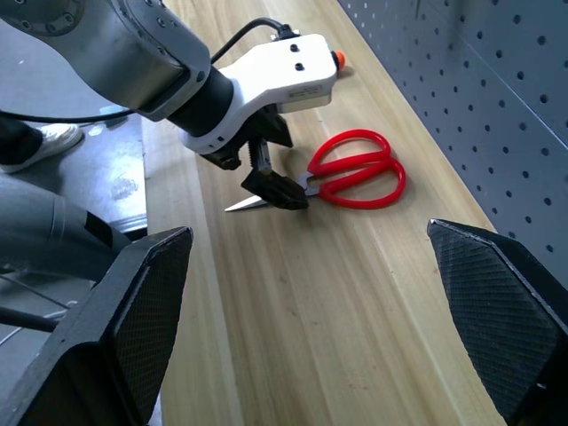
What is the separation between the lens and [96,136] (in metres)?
1.272

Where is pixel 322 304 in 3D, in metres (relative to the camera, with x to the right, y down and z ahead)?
(0.032, 0.071, 0.271)

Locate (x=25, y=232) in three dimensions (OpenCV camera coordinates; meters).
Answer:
(-0.288, 0.022, 0.390)

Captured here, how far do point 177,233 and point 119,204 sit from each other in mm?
1124

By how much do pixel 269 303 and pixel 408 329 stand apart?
105mm

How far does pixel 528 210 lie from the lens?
25.4cm

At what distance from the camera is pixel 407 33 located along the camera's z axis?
1.145 feet

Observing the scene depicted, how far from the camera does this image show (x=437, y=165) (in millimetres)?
333

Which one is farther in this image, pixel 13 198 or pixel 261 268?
pixel 13 198

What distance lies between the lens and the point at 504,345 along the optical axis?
71 millimetres

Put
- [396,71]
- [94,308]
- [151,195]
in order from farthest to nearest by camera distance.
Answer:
[396,71] → [151,195] → [94,308]

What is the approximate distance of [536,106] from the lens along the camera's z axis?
0.223 metres

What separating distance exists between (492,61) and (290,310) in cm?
23.5

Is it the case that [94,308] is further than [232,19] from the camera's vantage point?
No

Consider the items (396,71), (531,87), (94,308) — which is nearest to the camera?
(94,308)

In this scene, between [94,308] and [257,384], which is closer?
[94,308]

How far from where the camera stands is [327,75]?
0.769 feet

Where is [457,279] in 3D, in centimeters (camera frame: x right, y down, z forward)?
(4.5, 1.7, 8.8)

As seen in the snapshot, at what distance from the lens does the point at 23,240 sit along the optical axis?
1.281 feet

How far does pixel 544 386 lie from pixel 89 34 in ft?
0.768

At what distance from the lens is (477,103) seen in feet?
0.904

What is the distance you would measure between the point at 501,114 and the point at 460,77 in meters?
0.054

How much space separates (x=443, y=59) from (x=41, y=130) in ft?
4.404
